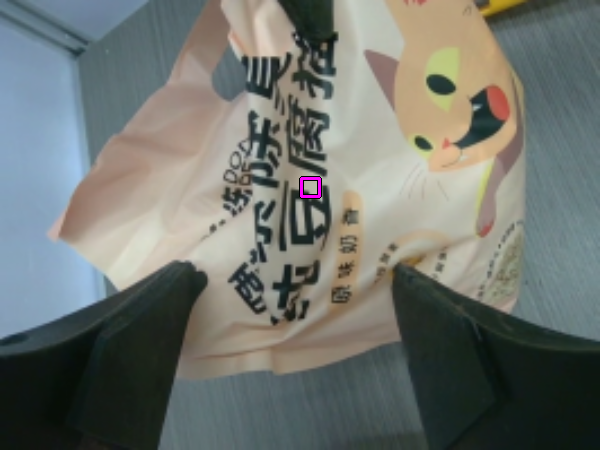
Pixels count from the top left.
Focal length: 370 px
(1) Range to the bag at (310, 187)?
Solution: 137 millimeters
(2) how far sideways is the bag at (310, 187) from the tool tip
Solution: 7 millimeters to the right
